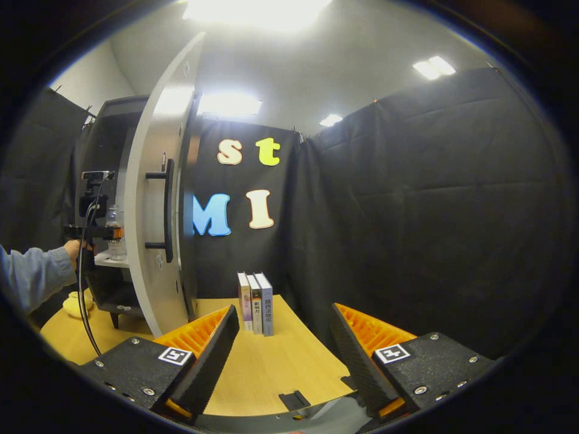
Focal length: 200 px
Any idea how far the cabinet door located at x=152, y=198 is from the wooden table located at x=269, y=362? 65.6 cm
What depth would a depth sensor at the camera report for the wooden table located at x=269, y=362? 48.0 cm
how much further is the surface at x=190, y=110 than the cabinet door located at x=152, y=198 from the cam 22.7 cm
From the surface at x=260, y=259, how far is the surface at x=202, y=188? 67.3 cm
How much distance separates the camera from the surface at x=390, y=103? 70.1 cm
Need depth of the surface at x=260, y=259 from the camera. 127.0 cm
